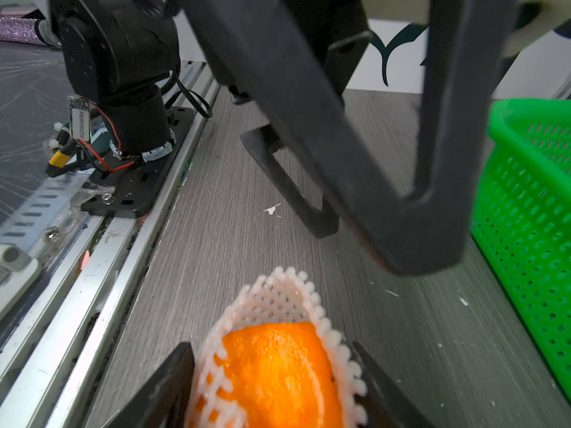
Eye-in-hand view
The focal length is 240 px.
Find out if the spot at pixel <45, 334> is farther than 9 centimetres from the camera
yes
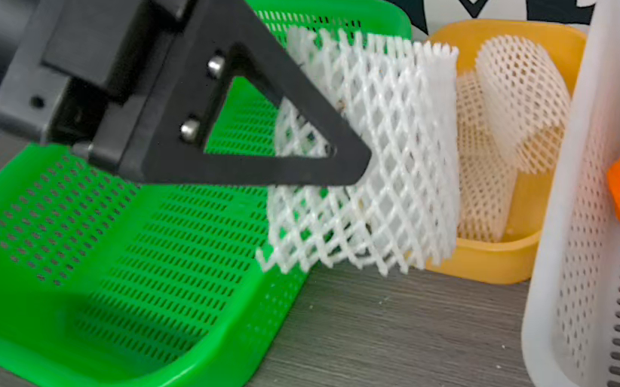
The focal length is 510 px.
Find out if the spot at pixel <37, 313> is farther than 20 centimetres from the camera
yes
